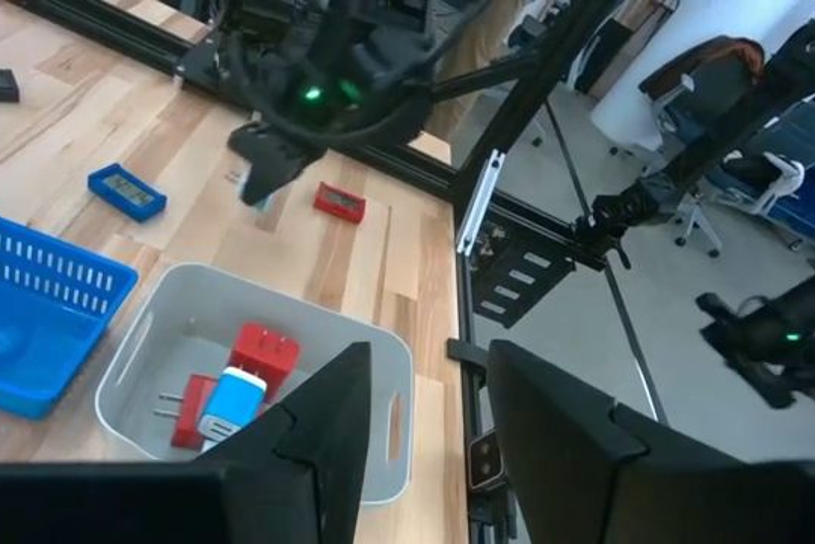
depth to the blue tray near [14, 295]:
14.3 inches.
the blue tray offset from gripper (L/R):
Left by 11.6 inches.
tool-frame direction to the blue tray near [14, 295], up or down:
Down.
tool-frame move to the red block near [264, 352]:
Left by 4.1 inches, down by 4.7 inches, forward by 8.8 inches.
